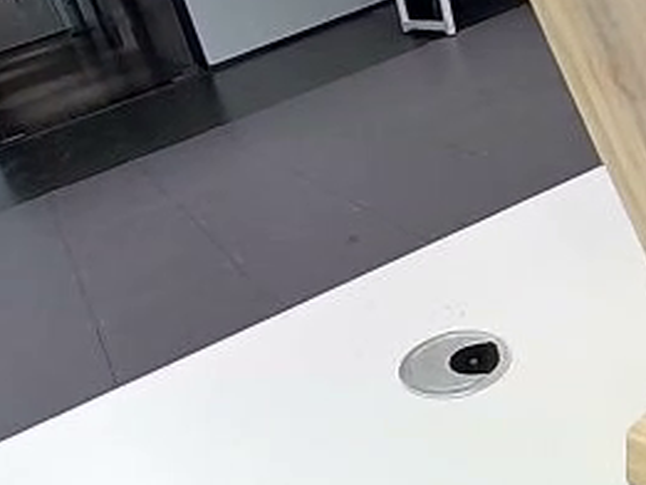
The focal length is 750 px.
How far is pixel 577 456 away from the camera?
1.051 feet

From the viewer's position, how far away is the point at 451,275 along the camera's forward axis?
51.9 cm

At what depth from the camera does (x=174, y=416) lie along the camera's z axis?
463 mm

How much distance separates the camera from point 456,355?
43.0 centimetres

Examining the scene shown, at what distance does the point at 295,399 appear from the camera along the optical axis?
1.441 feet

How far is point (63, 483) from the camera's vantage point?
0.432 m

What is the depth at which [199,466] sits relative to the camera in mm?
408

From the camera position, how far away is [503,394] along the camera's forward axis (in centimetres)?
38.2
